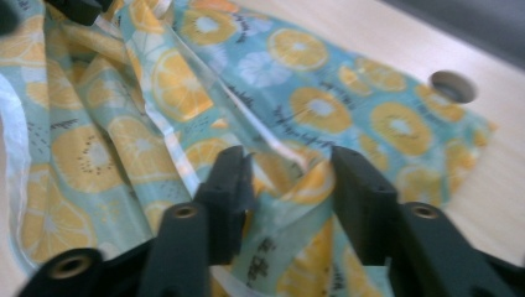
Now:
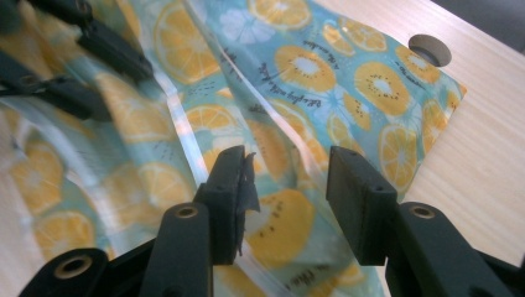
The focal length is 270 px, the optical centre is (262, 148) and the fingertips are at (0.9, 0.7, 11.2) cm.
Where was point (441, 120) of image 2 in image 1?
[467, 160]
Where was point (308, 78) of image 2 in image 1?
[323, 119]
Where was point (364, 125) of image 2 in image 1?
[381, 166]
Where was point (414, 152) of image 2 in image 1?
[437, 194]
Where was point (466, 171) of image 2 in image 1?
[499, 215]
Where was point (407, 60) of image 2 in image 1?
[427, 98]
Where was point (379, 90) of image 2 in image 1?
[397, 130]
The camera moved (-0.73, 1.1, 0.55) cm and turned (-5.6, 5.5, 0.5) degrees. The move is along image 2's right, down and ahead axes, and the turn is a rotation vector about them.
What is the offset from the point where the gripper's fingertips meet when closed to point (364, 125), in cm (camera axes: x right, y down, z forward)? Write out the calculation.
In image 1: (381, 166)
Lens distortion: small
Without the rotation = (381, 166) rotated by (5.6, -5.5, -0.5) degrees = (351, 138)
Parallax in x = 351 - 364 = -13 px
Pixels from centre = 351 - 262 = 89 px
Depth = (focal length * move right - pixels from centre * move ahead) / parallax = (270 * (-0.73) - 89 * 0.55) / (-13) = (-197.1 - 48.95) / (-13) = -246.05 / (-13) = 18.9 cm
Right of the camera = (x - centre x) * depth / focal length = (364 - 262) * 18.9 / 270 = 7.1 cm
Down from the camera = (y - centre y) * depth / focal length = (125 - 148) * 18.9 / 270 = -1.6 cm
From the fingertips = (right, down, depth) - fingertips = (7.1, -1.6, 18.9) - (0.9, 0.7, 11.2) = (6.2, -2.3, 7.7) cm
Is that point where the fingertips would close? no
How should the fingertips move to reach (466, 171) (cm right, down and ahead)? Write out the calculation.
In image 1: (499, 215)
Lens distortion: small
Without the rotation = (499, 215) rotated by (5.6, -5.5, -0.5) degrees = (453, 182)
Parallax in x = 453 - 466 = -13 px
Pixels from centre = 453 - 262 = 191 px
Depth = (focal length * move right - pixels from centre * move ahead) / parallax = (270 * (-0.73) - 191 * 0.55) / (-13) = (-197.1 - 105.05) / (-13) = -302.15 / (-13) = 23.2 cm
Right of the camera ~ 17.7 cm
Down from the camera ~ 2.0 cm
From the fingertips = (right, down, depth) - fingertips = (17.7, 2.0, 23.2) - (0.9, 0.7, 11.2) = (16.8, 1.3, 12.0) cm
Is that point where the fingertips would close? no
